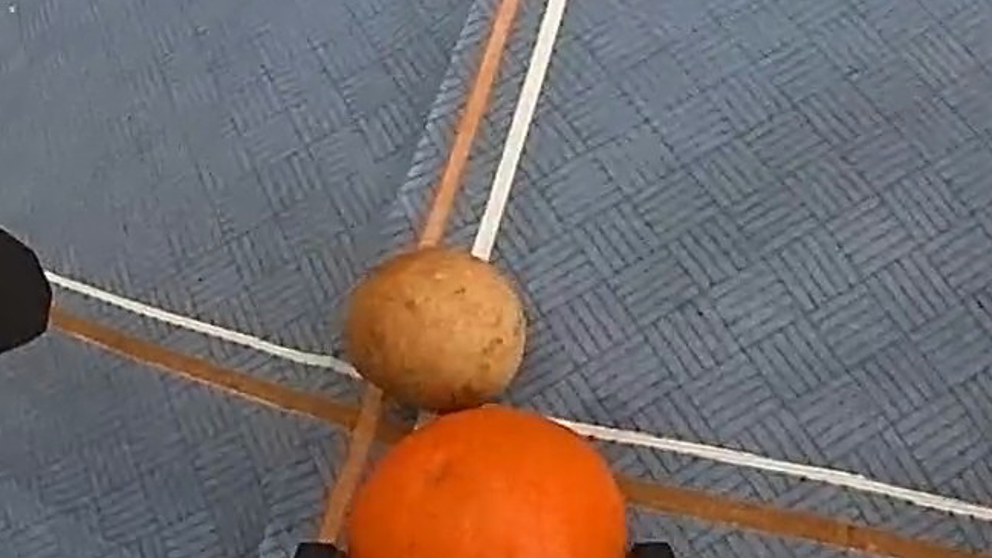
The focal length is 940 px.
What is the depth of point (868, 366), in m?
0.129
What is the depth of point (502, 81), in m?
0.164
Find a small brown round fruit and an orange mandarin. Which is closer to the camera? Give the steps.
Small brown round fruit: at (434, 324), depth ≈ 12.9 cm
Orange mandarin: at (488, 543), depth ≈ 10.9 cm
Depths: 10.9 < 12.9
Closer: orange mandarin
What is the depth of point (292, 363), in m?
0.157
